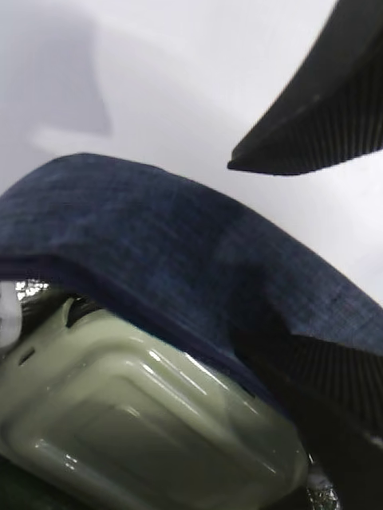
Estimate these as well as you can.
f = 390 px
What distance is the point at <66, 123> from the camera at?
20 centimeters
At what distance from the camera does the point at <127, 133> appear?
20 centimeters
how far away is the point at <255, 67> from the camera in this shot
19 centimeters
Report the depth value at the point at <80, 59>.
19 centimeters
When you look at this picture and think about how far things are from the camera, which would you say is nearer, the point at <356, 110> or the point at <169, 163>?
the point at <356, 110>
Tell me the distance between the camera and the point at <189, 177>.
21 centimeters
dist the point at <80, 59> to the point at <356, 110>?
15 centimeters
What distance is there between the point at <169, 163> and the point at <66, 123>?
6 centimeters
